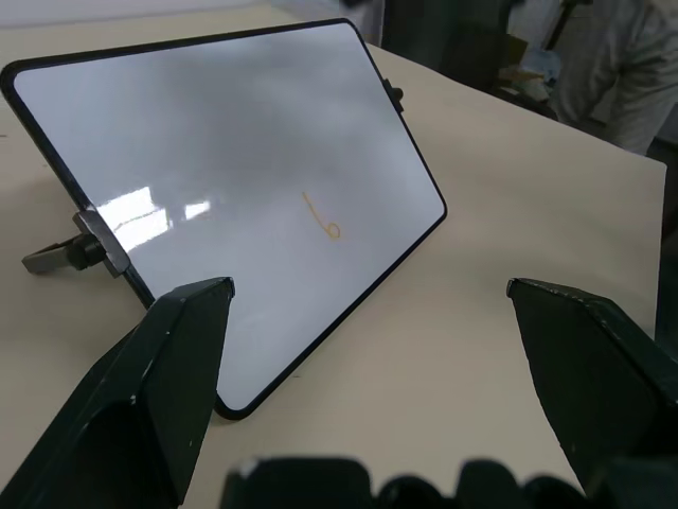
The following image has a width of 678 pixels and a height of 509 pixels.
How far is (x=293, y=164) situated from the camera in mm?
279

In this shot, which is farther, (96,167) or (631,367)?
(96,167)

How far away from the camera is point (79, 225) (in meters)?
0.186

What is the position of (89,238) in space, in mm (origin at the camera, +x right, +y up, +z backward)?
(-110, 8, -182)

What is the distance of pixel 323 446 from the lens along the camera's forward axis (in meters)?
0.213

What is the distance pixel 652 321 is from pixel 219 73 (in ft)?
1.207

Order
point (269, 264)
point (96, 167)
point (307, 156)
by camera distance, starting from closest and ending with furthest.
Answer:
point (96, 167)
point (269, 264)
point (307, 156)

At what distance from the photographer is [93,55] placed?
208mm

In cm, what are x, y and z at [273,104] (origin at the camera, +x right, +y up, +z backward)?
(-4.3, 10.1, -27.8)

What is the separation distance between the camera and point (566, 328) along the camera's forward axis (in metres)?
0.081

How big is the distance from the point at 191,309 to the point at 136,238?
146 mm

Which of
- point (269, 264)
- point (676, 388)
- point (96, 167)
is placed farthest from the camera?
point (269, 264)

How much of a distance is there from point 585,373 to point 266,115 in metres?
0.245

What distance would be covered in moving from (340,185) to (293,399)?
15.2 cm

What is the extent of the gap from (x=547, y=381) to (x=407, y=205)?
0.269m

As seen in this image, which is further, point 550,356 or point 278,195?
point 278,195

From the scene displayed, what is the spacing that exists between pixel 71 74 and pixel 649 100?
1359 mm

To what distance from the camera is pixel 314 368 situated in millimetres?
246

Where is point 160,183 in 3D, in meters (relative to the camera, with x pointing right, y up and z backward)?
(-0.093, 0.037, -0.217)

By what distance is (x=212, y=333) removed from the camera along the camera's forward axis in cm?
8.9

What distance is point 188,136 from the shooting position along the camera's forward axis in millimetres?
233

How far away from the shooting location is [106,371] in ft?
0.204

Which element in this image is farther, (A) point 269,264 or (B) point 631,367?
(A) point 269,264
